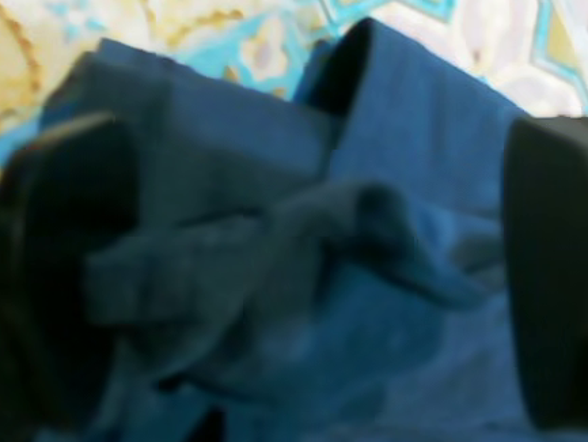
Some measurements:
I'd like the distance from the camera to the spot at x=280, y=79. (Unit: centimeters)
18.0 cm
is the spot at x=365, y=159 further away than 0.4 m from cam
no
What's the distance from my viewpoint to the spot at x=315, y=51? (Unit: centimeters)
18.4 cm
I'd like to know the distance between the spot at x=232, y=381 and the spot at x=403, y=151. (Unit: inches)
2.4 in
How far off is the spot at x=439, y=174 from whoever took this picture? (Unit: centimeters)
16.1 cm
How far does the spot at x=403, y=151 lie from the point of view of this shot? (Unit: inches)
6.2 in
